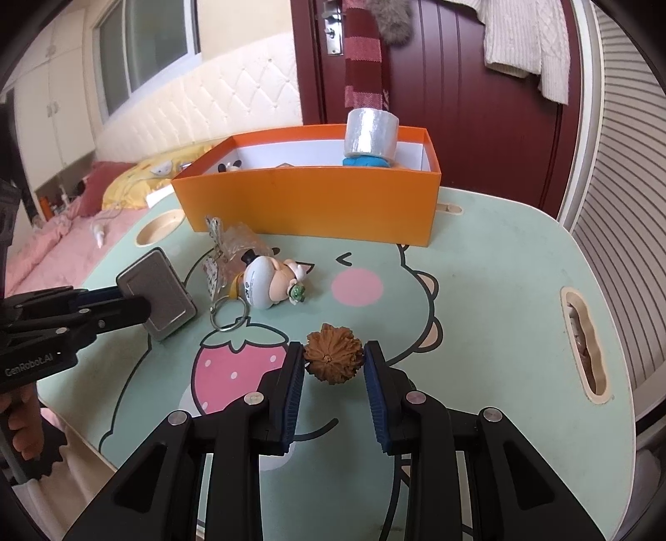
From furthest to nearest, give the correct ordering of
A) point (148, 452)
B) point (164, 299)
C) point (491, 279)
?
point (491, 279) → point (164, 299) → point (148, 452)

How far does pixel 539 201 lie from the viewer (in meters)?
0.54

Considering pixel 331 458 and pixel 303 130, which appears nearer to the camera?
pixel 331 458

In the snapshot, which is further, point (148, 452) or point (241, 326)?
point (241, 326)

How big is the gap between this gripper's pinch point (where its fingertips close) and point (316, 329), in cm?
2.9

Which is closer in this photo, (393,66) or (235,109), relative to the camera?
(393,66)

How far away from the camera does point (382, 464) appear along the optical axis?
0.10m

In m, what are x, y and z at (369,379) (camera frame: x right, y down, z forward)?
(0.014, 0.036, 0.093)

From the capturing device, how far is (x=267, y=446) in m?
0.06

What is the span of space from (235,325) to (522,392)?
0.18m

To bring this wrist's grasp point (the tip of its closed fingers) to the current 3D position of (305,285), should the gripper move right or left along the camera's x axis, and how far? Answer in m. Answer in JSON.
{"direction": "left", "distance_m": 0.020}

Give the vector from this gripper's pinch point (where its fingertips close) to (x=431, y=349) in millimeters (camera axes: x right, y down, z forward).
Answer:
(56, 2, 9)

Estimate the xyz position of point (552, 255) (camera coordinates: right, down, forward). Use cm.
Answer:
(21.5, -2.7, 18.1)

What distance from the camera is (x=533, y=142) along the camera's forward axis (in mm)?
446

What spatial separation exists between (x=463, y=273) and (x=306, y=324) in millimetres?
121

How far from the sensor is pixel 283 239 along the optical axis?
8.67 inches

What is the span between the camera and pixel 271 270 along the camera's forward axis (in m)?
0.15

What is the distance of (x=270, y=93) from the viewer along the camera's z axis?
63.0 centimetres

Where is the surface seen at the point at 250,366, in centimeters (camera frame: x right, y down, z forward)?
(-4.8, 4.9, 14.0)

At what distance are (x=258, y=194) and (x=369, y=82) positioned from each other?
0.50 m

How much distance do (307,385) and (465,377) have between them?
0.09 meters

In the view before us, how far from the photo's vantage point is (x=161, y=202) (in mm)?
330

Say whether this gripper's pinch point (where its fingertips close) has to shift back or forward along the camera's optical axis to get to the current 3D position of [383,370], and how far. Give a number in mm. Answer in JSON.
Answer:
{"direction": "back", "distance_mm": 41}

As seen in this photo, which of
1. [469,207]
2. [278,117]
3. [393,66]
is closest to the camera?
[469,207]

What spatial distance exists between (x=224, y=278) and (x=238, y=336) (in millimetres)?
44

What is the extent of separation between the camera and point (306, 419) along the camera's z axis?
11.8cm

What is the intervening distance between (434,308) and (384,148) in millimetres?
128
